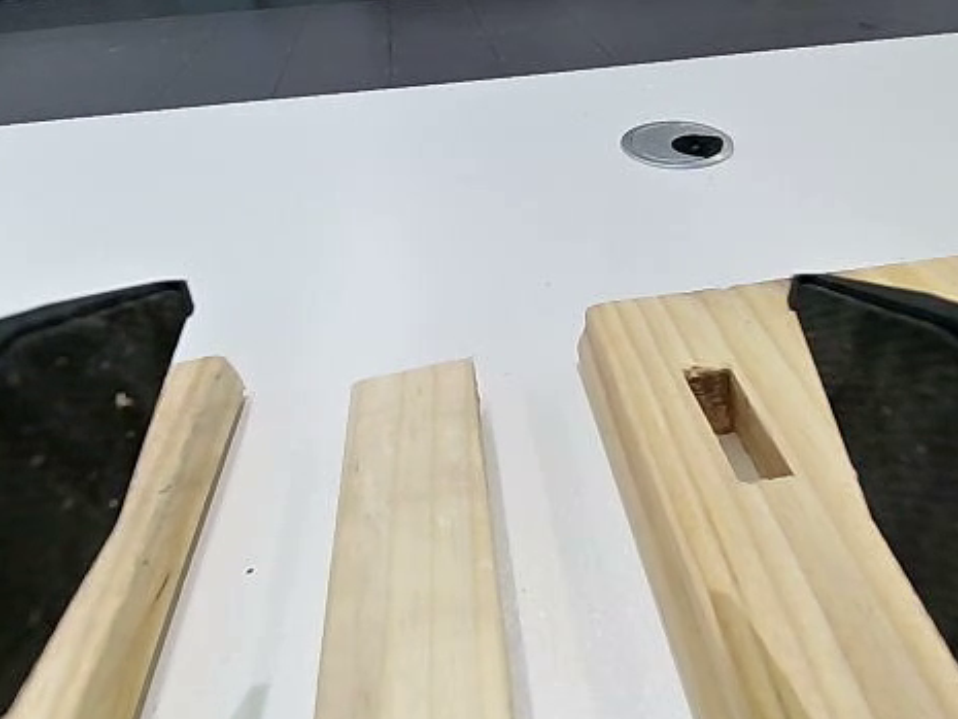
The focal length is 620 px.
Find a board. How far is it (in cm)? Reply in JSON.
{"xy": [411, 670], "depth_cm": 12.5}
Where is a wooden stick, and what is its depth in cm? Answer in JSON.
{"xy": [81, 695], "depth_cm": 12.1}
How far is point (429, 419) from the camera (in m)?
0.18
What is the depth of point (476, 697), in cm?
12.0
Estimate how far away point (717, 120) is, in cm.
40.6
